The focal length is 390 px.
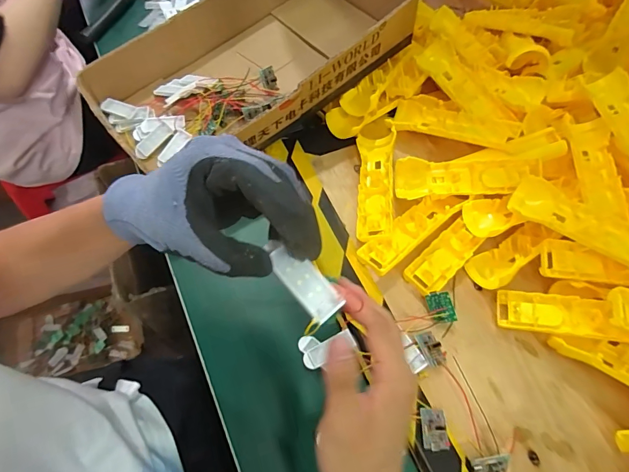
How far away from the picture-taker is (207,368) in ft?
1.431

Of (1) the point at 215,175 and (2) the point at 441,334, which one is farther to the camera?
(2) the point at 441,334

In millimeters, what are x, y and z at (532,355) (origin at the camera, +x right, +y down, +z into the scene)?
(233, 129, 439)

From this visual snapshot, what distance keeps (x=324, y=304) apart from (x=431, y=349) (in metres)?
0.236

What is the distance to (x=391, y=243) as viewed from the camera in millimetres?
463

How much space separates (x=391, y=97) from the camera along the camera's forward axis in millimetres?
567

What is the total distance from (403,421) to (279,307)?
21.1 centimetres

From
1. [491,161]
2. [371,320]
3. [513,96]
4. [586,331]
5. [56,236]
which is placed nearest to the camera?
[371,320]

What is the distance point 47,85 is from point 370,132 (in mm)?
569

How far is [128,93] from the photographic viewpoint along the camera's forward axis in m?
0.537

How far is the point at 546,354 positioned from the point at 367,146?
32.4 centimetres

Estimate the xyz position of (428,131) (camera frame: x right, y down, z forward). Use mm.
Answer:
(151, -141, 536)

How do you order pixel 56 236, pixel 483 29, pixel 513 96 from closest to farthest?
pixel 56 236, pixel 513 96, pixel 483 29

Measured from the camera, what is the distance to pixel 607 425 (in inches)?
16.47

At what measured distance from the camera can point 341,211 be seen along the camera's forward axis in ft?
1.634

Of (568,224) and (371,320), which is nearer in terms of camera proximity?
(371,320)

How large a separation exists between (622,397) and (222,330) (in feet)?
1.417

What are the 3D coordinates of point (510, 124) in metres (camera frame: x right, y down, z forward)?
(0.243, -0.139, 0.505)

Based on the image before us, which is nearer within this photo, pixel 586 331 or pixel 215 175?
pixel 215 175

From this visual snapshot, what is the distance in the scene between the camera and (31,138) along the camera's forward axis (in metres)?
0.674

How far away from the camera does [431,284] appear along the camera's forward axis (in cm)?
45.6

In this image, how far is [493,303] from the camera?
0.462 m

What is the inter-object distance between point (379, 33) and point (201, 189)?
0.381m
